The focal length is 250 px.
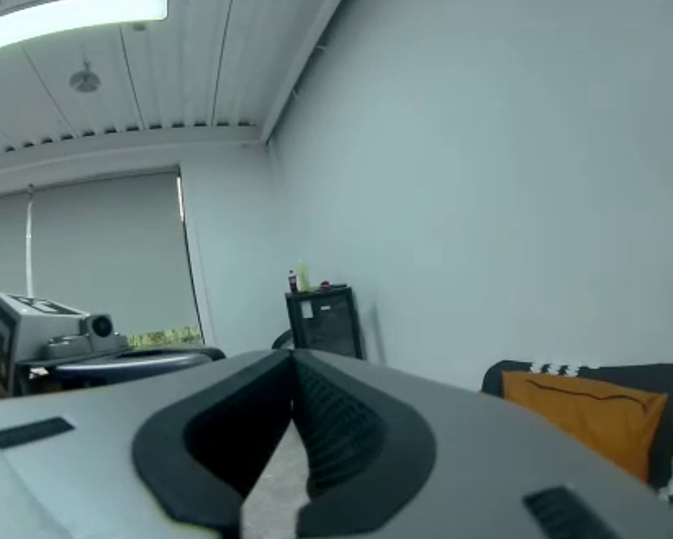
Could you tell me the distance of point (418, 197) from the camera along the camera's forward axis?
1.18m

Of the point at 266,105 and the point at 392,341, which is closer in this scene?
the point at 392,341

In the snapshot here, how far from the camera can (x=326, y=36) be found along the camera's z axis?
1358 mm

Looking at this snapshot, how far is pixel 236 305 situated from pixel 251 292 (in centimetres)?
18.9

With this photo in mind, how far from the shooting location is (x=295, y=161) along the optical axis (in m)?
2.12

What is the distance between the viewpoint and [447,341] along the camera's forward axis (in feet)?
3.97

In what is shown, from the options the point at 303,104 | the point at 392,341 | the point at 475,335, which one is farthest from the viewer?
the point at 303,104

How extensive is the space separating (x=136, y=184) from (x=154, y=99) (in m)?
0.94

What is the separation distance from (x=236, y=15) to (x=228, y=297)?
2297mm

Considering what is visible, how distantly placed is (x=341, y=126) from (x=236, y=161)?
1411mm

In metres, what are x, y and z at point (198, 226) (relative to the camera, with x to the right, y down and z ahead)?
(-1.322, -0.389, 2.143)

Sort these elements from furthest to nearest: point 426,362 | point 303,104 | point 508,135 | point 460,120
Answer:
point 303,104, point 426,362, point 460,120, point 508,135

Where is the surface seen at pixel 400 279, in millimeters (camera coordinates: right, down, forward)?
(357, 58, 1400)

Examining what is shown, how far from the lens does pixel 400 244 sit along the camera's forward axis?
1348 mm

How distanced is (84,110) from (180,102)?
89.5 centimetres

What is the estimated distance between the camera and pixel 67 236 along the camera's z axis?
63.62 inches

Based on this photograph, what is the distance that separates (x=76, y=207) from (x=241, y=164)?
1.85 m

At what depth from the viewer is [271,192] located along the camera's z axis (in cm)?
249.0

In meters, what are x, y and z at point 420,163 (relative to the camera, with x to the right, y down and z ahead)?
(0.414, -0.500, 1.119)

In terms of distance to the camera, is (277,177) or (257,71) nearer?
(257,71)

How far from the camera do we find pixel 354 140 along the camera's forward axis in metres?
1.44

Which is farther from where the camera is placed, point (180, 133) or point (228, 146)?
point (228, 146)

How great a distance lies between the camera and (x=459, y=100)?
2.810 ft
